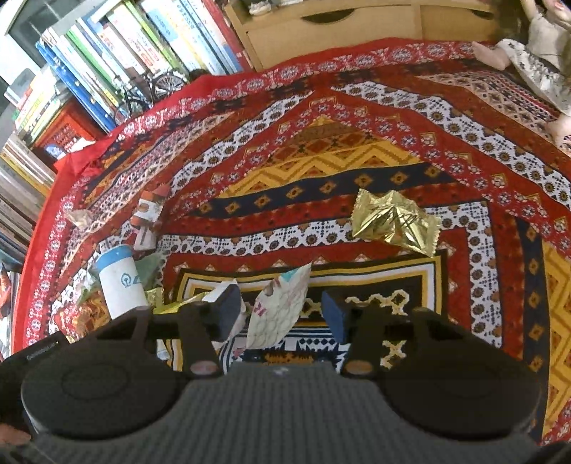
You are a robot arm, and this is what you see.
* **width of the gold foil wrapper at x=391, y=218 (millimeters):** 36
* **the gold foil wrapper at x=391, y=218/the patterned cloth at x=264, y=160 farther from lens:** patterned cloth
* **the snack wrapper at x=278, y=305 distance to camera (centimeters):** 16
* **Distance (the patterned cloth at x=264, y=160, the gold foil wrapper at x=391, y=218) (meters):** 0.15
